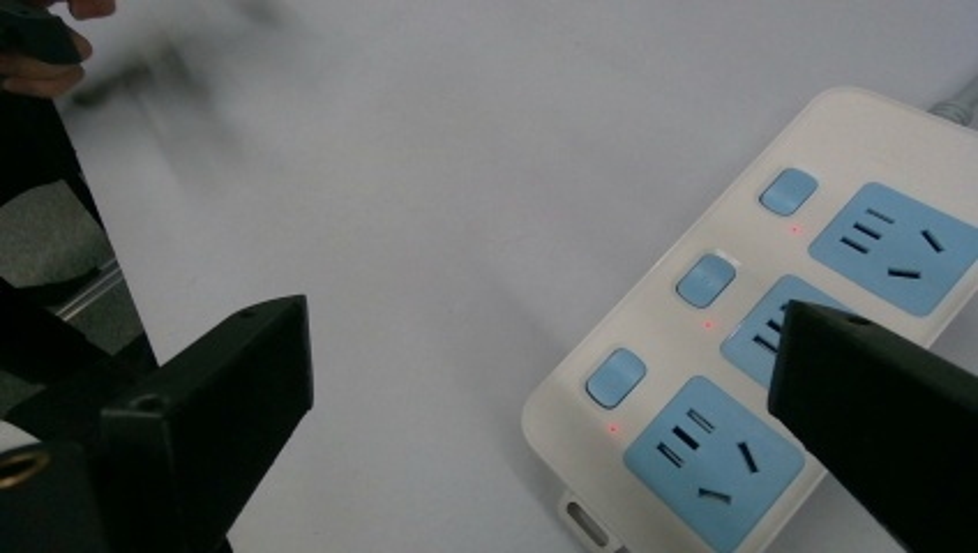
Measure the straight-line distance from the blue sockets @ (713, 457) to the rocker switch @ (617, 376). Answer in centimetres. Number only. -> 3.3
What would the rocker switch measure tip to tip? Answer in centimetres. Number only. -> 1.8
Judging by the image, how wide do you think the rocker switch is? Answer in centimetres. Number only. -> 1.1
